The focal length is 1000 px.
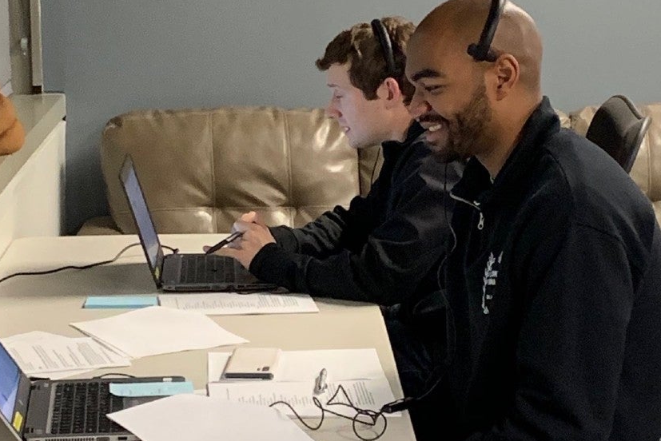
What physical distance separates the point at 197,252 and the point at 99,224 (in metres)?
0.98

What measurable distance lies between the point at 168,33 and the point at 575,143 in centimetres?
207

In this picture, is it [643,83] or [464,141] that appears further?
[643,83]

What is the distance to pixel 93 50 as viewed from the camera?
129 inches

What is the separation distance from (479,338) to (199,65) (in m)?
2.01

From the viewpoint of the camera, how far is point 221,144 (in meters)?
3.15

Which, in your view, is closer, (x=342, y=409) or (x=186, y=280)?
(x=342, y=409)

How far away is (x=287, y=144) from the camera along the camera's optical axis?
3173 millimetres

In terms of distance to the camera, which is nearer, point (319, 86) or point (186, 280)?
point (186, 280)

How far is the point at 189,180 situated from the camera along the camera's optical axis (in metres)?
3.12

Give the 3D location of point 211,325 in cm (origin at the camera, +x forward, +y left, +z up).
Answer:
(183, 22, -19)

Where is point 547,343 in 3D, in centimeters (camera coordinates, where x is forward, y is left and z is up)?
(138, -30, -17)

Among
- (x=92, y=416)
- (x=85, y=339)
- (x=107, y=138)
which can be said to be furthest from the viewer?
(x=107, y=138)

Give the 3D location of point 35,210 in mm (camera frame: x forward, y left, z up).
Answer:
(2818, 834, 28)

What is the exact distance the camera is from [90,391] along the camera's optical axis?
1523 millimetres

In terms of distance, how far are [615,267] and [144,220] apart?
114 centimetres

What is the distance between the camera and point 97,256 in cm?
230

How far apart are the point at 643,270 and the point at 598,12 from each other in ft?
7.09

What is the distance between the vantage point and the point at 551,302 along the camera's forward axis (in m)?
1.38

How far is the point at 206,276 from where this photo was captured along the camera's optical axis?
6.94 feet

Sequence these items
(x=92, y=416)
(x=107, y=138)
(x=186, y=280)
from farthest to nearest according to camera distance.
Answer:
1. (x=107, y=138)
2. (x=186, y=280)
3. (x=92, y=416)

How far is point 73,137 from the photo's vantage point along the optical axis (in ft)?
11.0

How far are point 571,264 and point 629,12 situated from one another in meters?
2.27
